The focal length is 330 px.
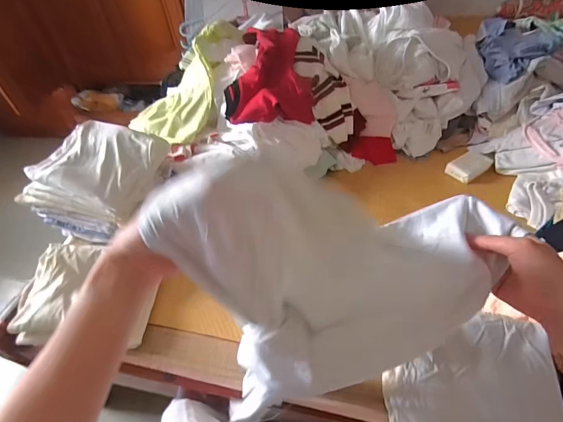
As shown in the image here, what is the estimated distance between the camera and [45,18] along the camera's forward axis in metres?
1.34

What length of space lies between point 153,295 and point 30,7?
1412mm

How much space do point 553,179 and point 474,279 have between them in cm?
63.0

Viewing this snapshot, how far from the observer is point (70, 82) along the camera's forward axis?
162.4cm

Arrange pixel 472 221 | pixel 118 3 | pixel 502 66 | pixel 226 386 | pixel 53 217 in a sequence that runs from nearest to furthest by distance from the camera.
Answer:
pixel 472 221
pixel 226 386
pixel 53 217
pixel 502 66
pixel 118 3

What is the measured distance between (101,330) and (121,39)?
1.53m

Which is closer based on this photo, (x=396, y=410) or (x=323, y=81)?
(x=396, y=410)

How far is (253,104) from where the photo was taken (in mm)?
781

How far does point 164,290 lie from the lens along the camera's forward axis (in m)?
0.63

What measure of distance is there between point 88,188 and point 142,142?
5.84 inches

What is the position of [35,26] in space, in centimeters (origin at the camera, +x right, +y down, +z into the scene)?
(-101.5, -76.4, 135.6)

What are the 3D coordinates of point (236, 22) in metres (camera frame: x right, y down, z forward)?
(-0.160, -0.670, 1.167)

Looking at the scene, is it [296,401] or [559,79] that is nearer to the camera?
[296,401]

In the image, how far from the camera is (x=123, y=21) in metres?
1.36

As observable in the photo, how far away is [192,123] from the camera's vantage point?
83.6 cm

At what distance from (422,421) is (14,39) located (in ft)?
6.09

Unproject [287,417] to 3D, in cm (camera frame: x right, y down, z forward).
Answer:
(0.9, 33.6, 53.3)

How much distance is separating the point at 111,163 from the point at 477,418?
0.78 meters

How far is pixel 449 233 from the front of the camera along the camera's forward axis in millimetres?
359

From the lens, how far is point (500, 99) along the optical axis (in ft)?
2.93

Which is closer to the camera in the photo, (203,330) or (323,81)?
(203,330)

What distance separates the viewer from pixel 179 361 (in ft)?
1.92

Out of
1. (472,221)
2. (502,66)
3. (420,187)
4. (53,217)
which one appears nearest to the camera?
(472,221)
